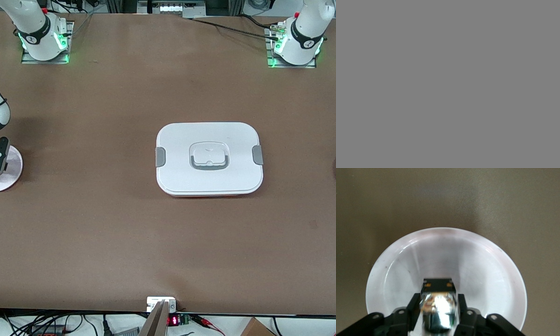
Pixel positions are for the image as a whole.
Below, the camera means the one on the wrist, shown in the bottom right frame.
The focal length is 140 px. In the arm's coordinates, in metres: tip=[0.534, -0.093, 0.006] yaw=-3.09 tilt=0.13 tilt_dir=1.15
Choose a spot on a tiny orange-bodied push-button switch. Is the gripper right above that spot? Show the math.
Tiny orange-bodied push-button switch: at (438, 302)
Spot straight below the gripper: (439, 301)
Error right in the picture ≈ 0.003 m
Error up in the picture ≈ 0.023 m
Picture right, in the arm's axes = (cos(yaw), sin(yaw)) = (cos(-3.09), sin(-3.09)) = (-0.999, -0.052)
Picture up, in the arm's axes = (-sin(yaw), cos(yaw)) = (0.052, -0.999)
Move = error right · picture right + error up · picture up = 0.003 · (-0.999, -0.052) + 0.023 · (0.052, -0.999) = (-0.002, -0.023) m
New position = tip + move = (0.534, -0.093) + (-0.002, -0.023) = (0.532, -0.116) m
Length of the move = √((-0.002)² + (-0.023)²) = 0.023 m
Lined up (within 0.02 m)? 0.023 ≥ 0.02, so no
